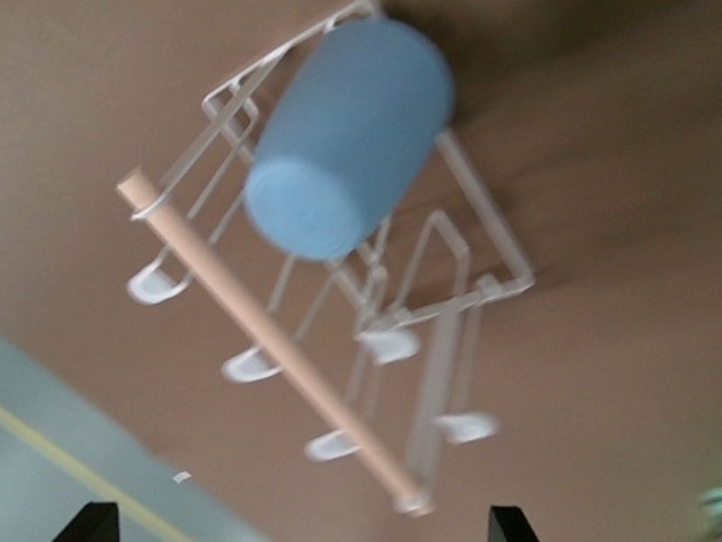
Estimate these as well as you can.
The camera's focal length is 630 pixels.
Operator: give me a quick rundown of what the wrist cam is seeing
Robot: A white wire rack sits on a brown surface with a blue cup lying on it and a wooden rod across its front. Two black gripper fingertips show at the bottom edge, and a grey-blue area with a yellow stripe is in the bottom left. The image is a bit blurry.
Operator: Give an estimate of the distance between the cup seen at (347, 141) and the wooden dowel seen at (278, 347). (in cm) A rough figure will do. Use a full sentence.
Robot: The segment joining the cup seen at (347, 141) and the wooden dowel seen at (278, 347) has a length of 10 centimeters.
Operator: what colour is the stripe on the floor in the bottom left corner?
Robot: Yellow
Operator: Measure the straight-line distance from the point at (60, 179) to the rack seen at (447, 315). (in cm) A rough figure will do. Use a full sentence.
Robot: A string stretched from the point at (60, 179) to the rack seen at (447, 315) would measure 32 centimeters.
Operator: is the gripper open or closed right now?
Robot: It's open, with the two black fingertips well apart at the bottom edge.
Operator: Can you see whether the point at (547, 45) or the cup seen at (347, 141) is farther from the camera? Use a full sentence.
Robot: Of the point at (547, 45) and the cup seen at (347, 141), the one with the larger depth is the point at (547, 45).
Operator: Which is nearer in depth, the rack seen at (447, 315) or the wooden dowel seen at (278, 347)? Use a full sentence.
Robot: Looking at the rack seen at (447, 315) and the wooden dowel seen at (278, 347), the camera sits closer to the wooden dowel.
